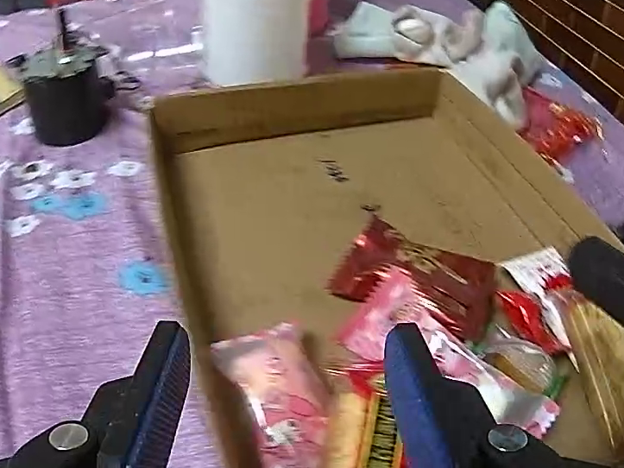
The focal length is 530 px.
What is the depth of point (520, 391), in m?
0.182
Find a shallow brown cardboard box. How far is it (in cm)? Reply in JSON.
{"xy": [272, 179], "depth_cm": 31.2}
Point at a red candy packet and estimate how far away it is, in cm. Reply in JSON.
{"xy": [454, 284], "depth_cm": 22.9}
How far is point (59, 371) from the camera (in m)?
0.213
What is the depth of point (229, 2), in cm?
36.0
